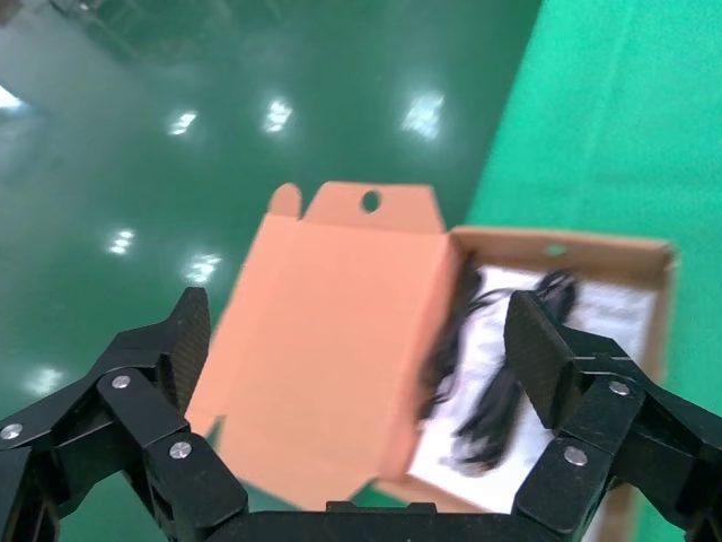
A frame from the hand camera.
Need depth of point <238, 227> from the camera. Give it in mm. 638
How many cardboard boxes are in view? There is one cardboard box.
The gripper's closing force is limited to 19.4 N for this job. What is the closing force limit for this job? 19.4 N
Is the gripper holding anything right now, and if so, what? No, the gripper's jaws are open and holding nothing.
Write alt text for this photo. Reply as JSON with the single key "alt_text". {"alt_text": "A black robot gripper above an open cardboard box with black cables inside, next to a shiny green floor."}
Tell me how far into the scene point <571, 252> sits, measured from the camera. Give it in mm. 409
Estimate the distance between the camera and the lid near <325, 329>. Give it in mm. 475
